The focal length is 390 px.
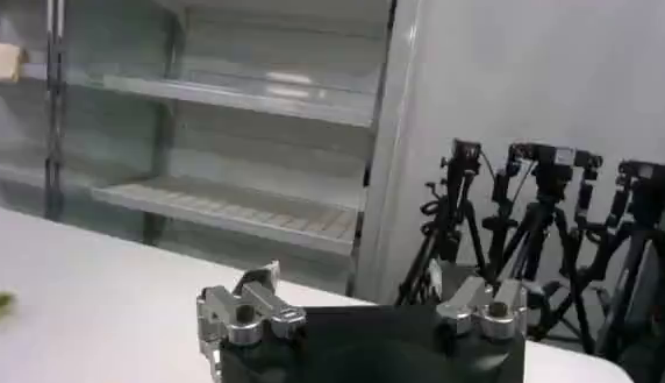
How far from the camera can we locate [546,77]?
1.409 meters

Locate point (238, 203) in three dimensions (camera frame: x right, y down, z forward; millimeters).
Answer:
(-323, 40, 1353)

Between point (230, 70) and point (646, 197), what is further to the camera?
point (230, 70)

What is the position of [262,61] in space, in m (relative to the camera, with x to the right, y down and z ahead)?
(-0.270, -0.503, 1.501)

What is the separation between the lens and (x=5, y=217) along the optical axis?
772 millimetres

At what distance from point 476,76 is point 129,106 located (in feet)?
4.241

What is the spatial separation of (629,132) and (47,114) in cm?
196.2

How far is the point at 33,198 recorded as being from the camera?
70.01 inches

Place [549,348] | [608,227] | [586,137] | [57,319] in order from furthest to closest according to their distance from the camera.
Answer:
[586,137] > [608,227] > [549,348] > [57,319]

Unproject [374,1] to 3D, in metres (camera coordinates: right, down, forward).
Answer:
(0.122, -0.538, 1.085)

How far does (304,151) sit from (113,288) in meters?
0.967

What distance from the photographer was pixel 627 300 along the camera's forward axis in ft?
3.276

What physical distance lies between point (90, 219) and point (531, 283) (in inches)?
57.16

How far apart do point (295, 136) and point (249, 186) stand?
27.9cm

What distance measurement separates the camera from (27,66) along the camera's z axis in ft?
4.334

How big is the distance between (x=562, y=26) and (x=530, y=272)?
92.8 cm

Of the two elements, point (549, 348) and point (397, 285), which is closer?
point (549, 348)

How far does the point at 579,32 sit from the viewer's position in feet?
4.488

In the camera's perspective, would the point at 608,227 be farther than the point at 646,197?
Yes

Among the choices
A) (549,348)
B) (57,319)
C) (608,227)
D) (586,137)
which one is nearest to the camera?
(57,319)

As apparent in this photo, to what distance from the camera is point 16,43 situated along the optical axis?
69.67 inches

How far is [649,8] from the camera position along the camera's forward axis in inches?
51.63

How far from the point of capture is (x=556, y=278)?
123.4 cm
